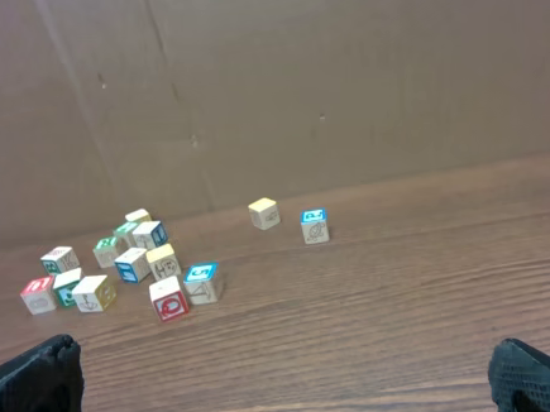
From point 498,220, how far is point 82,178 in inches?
23.18

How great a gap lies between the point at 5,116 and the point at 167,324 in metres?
0.428

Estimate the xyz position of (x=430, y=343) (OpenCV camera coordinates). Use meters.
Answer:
(0.122, 0.108, 0.314)

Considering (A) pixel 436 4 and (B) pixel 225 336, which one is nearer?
(B) pixel 225 336

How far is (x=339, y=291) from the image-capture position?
0.401 meters

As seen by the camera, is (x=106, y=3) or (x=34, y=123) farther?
(x=34, y=123)

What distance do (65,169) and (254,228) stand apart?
1.049 ft

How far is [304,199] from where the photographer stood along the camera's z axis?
0.610 meters

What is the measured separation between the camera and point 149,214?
2.198 ft

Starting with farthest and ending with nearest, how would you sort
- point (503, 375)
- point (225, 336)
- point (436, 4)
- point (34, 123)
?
point (34, 123) > point (436, 4) > point (225, 336) > point (503, 375)

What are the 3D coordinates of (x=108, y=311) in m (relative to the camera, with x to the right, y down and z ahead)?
(-0.186, 0.118, 0.467)

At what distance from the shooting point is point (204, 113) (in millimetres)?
588

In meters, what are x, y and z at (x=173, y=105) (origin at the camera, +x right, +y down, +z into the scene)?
(-0.142, -0.142, 0.587)

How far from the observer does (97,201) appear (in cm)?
66.8

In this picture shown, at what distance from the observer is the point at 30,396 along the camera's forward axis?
79mm

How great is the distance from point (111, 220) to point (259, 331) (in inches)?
15.97

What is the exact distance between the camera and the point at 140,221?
0.608 metres

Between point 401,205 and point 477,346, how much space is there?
0.248 m

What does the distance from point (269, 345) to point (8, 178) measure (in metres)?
0.545

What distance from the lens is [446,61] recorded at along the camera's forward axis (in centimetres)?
52.7

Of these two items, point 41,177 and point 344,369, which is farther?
point 41,177

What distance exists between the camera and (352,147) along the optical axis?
0.590m

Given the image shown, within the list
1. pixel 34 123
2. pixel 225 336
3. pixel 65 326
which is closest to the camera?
pixel 225 336
